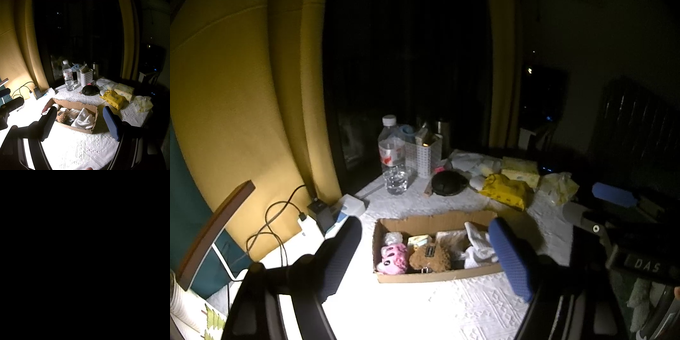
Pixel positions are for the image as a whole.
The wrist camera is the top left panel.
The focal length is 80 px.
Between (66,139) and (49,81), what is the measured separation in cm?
44.8

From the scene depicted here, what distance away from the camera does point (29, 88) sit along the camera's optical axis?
0.419 m

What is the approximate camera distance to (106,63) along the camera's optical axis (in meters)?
0.893

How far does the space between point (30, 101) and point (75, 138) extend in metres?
0.407

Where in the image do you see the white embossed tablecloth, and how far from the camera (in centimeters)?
[81, 150], 25.2 centimeters

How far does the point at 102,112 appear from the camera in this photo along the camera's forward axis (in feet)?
1.386

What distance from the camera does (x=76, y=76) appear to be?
0.716 metres

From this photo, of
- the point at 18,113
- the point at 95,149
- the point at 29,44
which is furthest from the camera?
the point at 18,113

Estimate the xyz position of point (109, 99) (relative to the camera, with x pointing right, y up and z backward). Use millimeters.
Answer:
(141, -81, -436)

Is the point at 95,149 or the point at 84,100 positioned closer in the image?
the point at 95,149

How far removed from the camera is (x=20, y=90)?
41.1 centimetres

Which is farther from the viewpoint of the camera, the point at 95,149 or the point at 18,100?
the point at 95,149

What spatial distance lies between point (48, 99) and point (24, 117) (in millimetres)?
207

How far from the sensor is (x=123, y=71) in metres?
0.804

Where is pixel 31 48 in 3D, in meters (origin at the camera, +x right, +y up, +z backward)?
(-0.275, 0.192, -0.316)

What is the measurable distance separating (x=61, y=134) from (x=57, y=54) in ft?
1.741

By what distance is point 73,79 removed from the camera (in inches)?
28.04

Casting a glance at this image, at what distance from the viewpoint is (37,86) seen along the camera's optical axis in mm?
490
